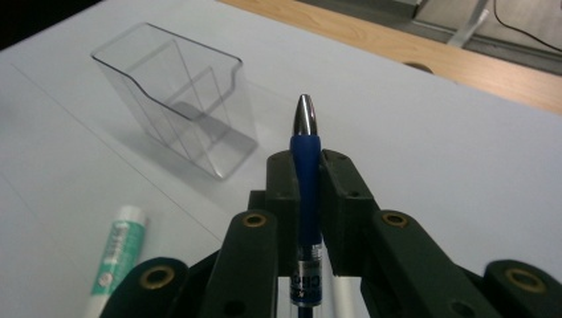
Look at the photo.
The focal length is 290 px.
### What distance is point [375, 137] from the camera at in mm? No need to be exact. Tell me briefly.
Point [375, 137] lies at roughly 294 mm from the camera.

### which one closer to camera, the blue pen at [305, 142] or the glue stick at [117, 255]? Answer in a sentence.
Between the glue stick at [117, 255] and the blue pen at [305, 142], the nearer to the camera turns out to be the blue pen.

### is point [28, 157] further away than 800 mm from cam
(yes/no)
No.

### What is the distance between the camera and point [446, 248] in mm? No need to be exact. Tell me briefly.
In camera coordinates, point [446, 248] has a depth of 223 mm.

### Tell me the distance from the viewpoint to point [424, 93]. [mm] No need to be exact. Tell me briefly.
Point [424, 93] appears at a camera distance of 324 mm.

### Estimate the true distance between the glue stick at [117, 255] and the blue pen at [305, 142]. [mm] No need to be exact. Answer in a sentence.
Taking depth into account, the glue stick at [117, 255] and the blue pen at [305, 142] are 196 mm apart.

